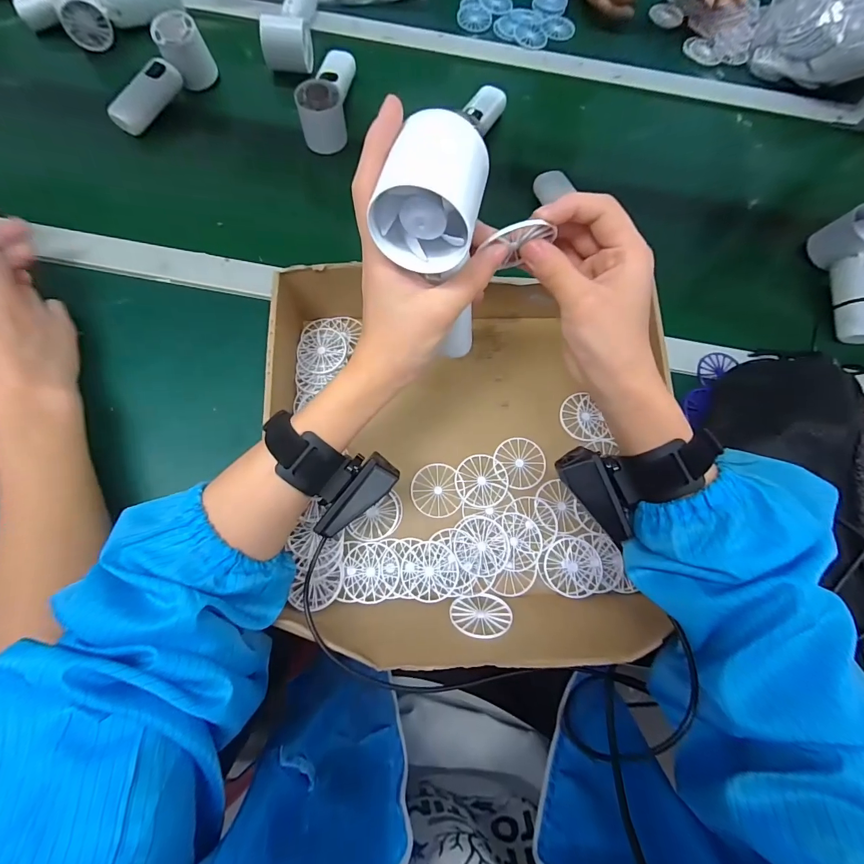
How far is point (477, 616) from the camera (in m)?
0.33
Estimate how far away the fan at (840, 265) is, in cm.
45.8
